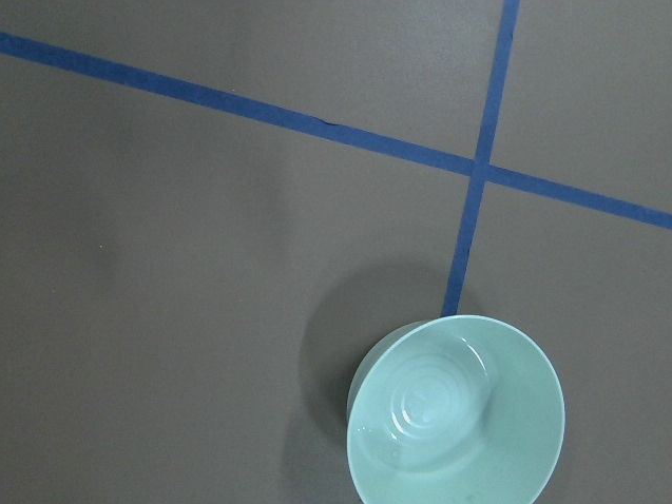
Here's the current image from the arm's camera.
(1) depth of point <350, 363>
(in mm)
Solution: 279
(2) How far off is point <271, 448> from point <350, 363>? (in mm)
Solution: 64
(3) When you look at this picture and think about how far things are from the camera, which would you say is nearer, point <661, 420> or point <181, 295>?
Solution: point <181, 295>
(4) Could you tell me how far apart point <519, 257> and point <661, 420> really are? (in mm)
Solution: 155
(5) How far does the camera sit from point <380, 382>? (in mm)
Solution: 275
